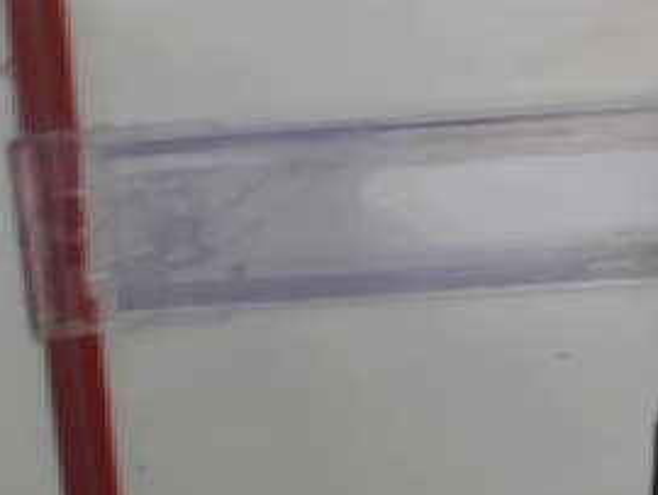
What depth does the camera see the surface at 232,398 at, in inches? 9.2
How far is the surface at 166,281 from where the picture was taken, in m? 0.226
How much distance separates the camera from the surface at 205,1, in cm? 20.7
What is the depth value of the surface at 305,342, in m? 0.231
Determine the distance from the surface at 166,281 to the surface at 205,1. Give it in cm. 5.4
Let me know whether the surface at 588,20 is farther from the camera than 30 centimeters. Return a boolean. false
